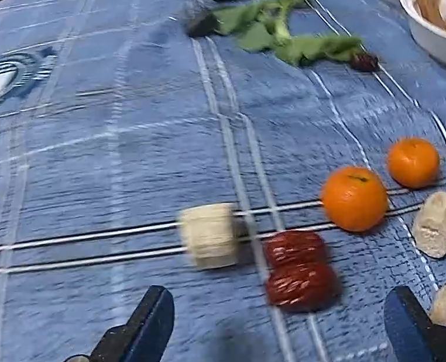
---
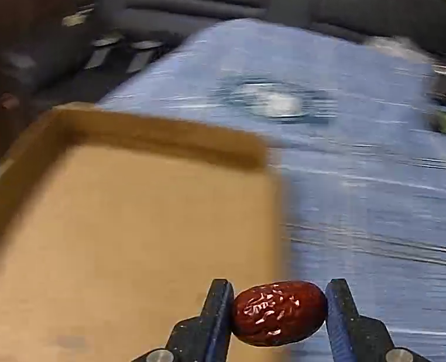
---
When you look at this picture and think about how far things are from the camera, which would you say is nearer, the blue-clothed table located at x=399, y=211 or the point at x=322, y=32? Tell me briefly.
The blue-clothed table located at x=399, y=211 is nearer.
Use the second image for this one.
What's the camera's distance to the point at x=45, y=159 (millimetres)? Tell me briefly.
Somewhere near 289 millimetres.
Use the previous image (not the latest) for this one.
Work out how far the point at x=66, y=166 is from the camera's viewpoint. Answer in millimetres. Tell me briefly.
Maybe 221 millimetres.
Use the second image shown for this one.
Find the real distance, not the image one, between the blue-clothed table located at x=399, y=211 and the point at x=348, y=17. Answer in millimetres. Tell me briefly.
Approximately 1140 millimetres.
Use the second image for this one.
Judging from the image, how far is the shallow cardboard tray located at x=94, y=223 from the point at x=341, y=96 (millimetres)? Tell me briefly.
About 375 millimetres apart.
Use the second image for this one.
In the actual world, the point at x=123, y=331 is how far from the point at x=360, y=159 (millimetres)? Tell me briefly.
It comes to 289 millimetres.
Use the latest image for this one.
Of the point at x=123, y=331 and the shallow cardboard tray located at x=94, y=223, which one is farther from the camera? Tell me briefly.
The farther one is the shallow cardboard tray located at x=94, y=223.
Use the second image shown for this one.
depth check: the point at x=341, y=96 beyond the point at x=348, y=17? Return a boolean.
false
